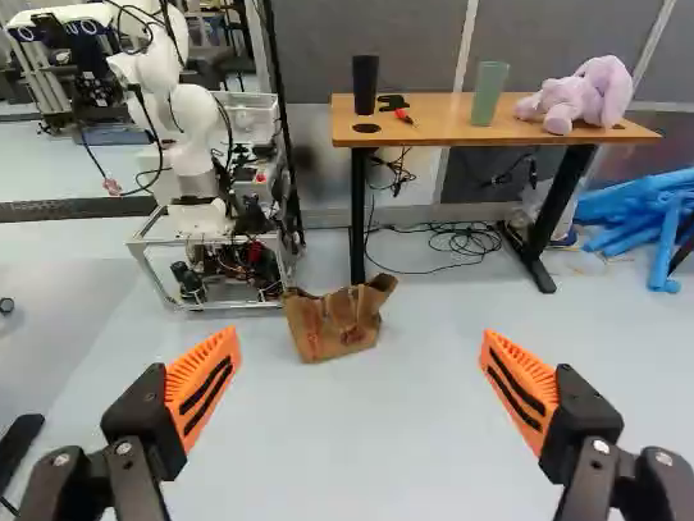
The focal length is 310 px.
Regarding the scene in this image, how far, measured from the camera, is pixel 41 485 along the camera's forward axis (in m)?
0.092

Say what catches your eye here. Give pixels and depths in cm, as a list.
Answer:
- green cup (489, 94): 94.9 cm
- wooden-topped desk (438, 122): 104.2 cm
- black cup (364, 86): 103.2 cm
- purple plush toy (581, 96): 92.4 cm
- floor (361, 467): 85.6 cm

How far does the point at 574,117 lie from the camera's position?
928 millimetres

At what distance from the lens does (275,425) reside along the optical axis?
3.158ft

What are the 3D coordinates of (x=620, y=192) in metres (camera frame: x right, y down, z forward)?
(1.487, -0.370, 1.602)

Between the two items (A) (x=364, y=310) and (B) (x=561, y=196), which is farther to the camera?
(B) (x=561, y=196)

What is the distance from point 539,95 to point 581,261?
0.965 m

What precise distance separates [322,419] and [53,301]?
1.391 meters

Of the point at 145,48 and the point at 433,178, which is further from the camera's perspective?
the point at 433,178

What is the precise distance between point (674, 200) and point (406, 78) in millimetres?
1479

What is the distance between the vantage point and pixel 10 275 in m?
1.586

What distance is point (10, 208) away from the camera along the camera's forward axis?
214.1 centimetres

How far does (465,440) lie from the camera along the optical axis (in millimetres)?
900

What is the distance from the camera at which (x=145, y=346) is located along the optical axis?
122.5 cm

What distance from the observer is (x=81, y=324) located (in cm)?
132.2

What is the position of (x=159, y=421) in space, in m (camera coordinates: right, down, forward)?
(-0.069, 0.059, 0.112)

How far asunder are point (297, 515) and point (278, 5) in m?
1.686

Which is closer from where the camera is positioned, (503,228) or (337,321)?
(337,321)
